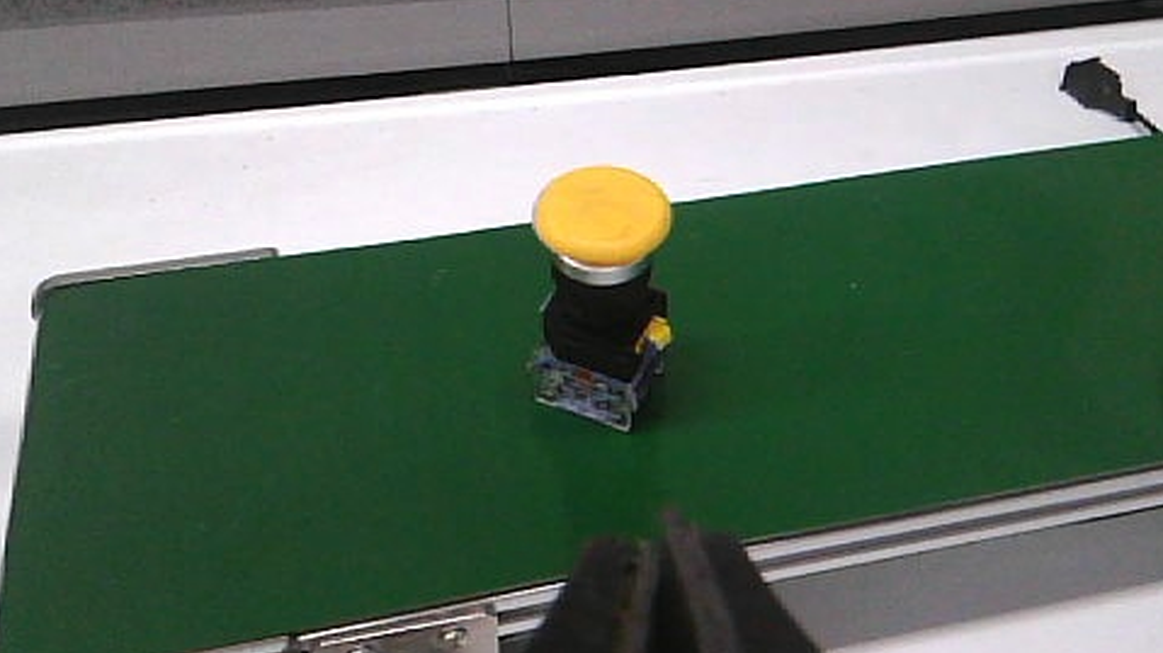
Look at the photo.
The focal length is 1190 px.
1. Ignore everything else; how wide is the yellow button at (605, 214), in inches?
Just about 1.4 inches.
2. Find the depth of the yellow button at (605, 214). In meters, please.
The yellow button at (605, 214) sits about 0.310 meters away.
